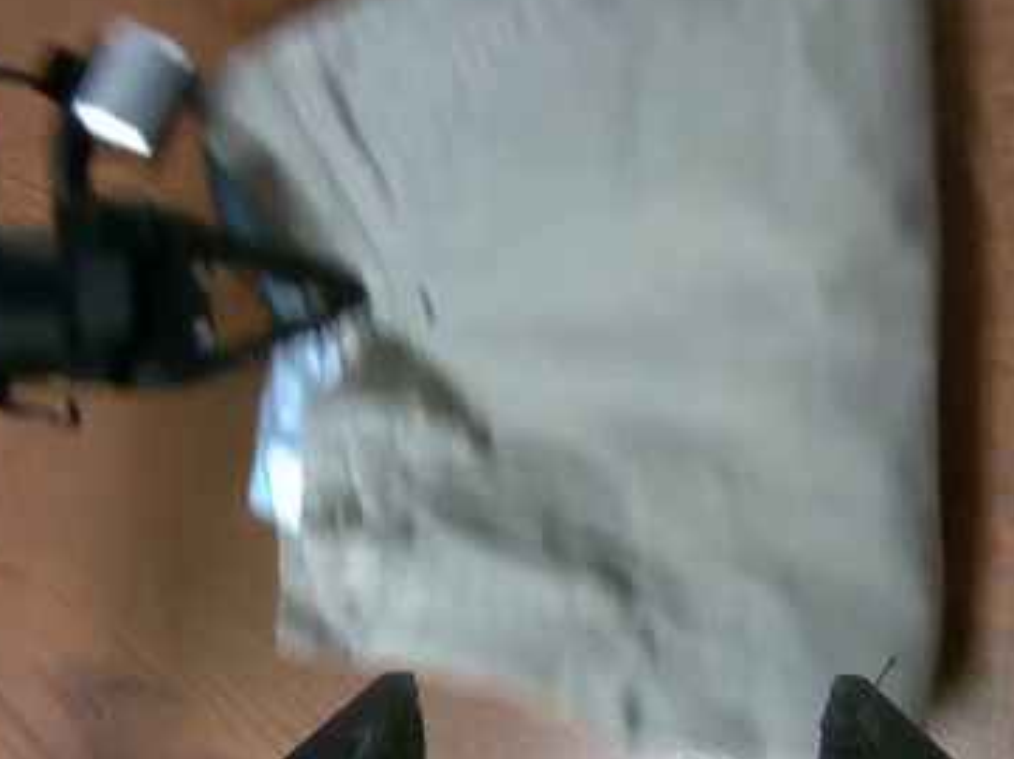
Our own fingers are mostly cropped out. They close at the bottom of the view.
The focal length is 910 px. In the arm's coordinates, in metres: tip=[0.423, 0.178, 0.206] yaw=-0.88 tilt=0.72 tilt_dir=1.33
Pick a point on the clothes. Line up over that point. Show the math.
Clothes: pixel (661, 333)
Where the gripper would land: (943, 607)
Offset right in the image ≈ -0.091 m
Offset up in the image ≈ 0.092 m
Image right, in the arm's axes = (cos(yaw), sin(yaw)) = (cos(-0.88), sin(-0.88)) = (0.637, -0.771)
Image up, in the arm's axes = (-sin(yaw), cos(yaw)) = (0.771, 0.637)
Move = offset right * image right + offset up * image up = -0.091 * (0.637, -0.771) + 0.092 * (0.771, 0.637) = (0.013, 0.129) m
Goal = tip + move = (0.423, 0.178) + (0.013, 0.129) = (0.436, 0.307) m
Distance to move = sqrt(0.013^2 + 0.129^2) = 0.130 m
Lined up before the move (within 0.02 m)? 0.130 >= 0.02, so no
